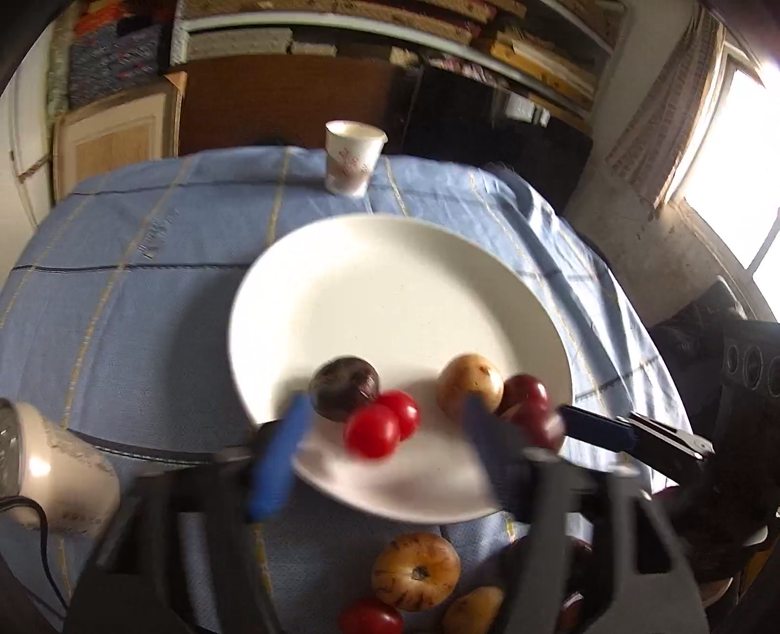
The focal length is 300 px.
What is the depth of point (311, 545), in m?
0.126
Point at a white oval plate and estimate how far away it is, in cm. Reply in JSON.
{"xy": [399, 293], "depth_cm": 25.5}
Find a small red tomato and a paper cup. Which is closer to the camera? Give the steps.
Small red tomato: pixel (399, 401), depth ≈ 16.1 cm
Paper cup: pixel (353, 146), depth ≈ 29.5 cm
Depths: 16.1 < 29.5
Closer: small red tomato
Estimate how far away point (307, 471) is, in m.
0.125
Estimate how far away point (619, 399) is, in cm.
23.8
